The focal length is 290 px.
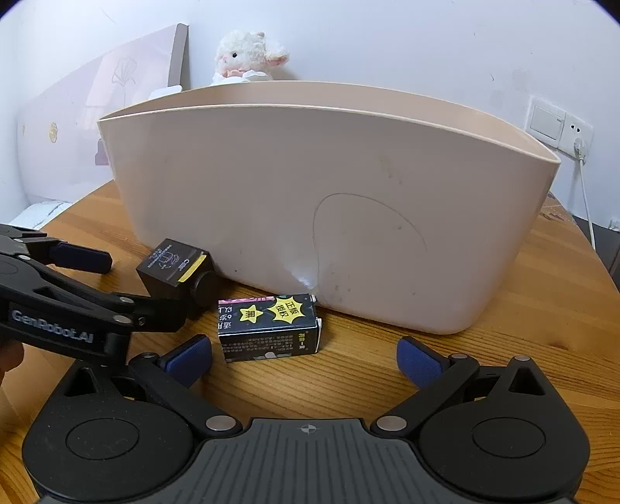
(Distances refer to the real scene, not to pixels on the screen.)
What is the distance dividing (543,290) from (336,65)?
537 millimetres

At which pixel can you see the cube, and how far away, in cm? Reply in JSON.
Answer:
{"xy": [174, 267], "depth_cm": 15.8}

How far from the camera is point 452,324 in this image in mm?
143

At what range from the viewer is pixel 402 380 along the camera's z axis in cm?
14.1

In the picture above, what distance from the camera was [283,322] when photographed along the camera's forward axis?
0.14 meters

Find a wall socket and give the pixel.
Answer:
(575, 135)

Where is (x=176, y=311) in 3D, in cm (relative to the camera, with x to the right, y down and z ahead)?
(-7.3, 2.1, 14.6)

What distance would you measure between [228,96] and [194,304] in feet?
0.81

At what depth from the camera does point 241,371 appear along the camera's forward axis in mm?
144

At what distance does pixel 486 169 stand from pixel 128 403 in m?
0.13

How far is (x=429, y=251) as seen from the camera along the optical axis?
0.377 ft

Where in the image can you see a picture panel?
(93, 129)

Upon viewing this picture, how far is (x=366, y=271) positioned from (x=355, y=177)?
47 mm

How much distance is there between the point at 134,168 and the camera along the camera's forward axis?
0.14 meters

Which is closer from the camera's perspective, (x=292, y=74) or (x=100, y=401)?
(x=100, y=401)

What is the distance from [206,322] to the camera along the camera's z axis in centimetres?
16.8

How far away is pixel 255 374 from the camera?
0.468 ft

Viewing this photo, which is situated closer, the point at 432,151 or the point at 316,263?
the point at 432,151

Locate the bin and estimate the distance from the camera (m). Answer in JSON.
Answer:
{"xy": [329, 209], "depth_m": 0.117}

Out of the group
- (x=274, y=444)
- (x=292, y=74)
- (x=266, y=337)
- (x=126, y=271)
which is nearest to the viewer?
(x=274, y=444)

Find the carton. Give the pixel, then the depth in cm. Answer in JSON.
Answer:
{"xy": [271, 328], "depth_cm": 13.9}

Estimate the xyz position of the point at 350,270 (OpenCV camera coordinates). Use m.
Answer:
(0.020, -0.001, 0.137)
